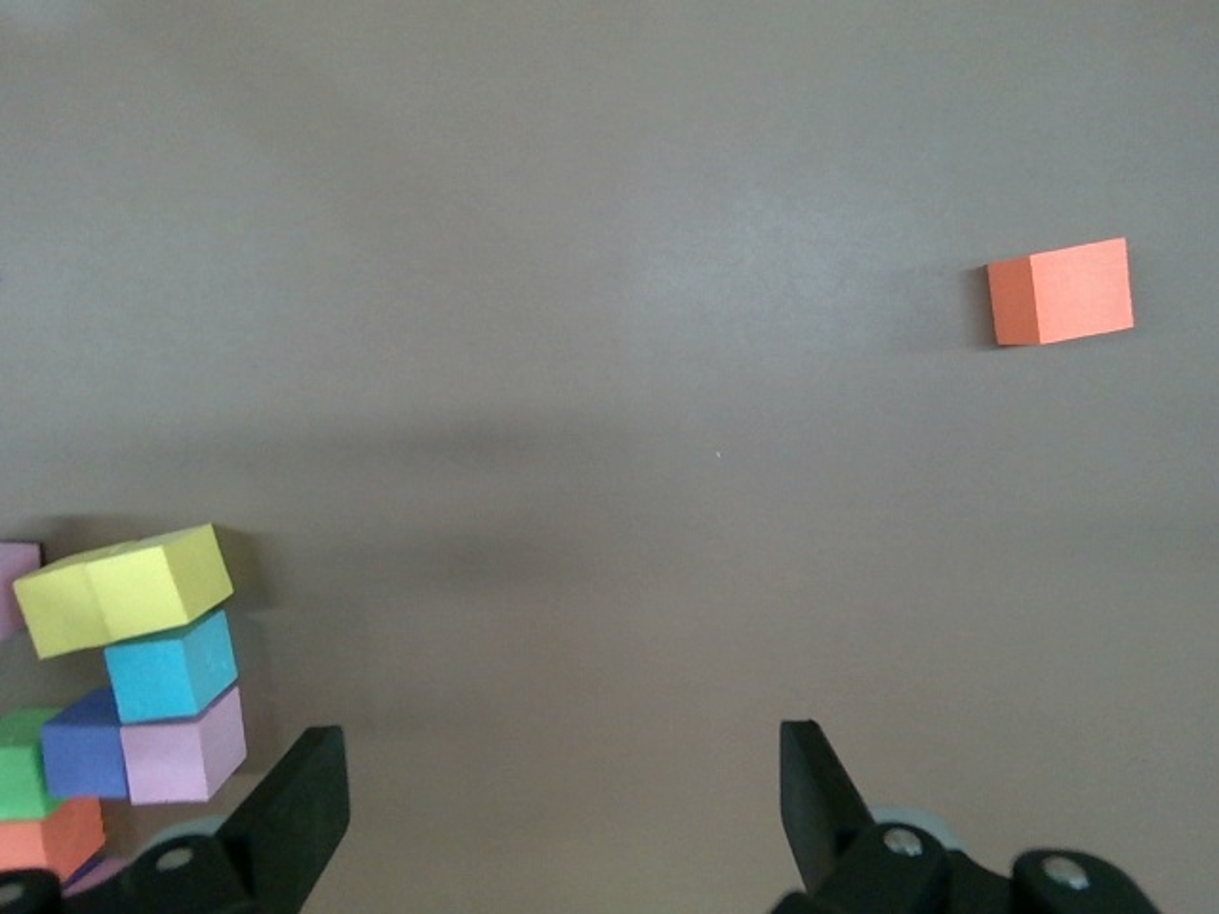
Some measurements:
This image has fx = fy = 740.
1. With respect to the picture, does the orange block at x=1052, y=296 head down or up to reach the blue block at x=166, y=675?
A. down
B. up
A. down
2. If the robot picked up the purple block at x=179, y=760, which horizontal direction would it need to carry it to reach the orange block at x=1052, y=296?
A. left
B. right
B. right
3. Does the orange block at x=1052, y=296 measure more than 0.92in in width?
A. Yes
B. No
A. Yes
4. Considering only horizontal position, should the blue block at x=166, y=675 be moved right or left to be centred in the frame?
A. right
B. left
A. right
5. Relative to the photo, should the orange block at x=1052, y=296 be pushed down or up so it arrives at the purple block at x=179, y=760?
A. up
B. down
B. down
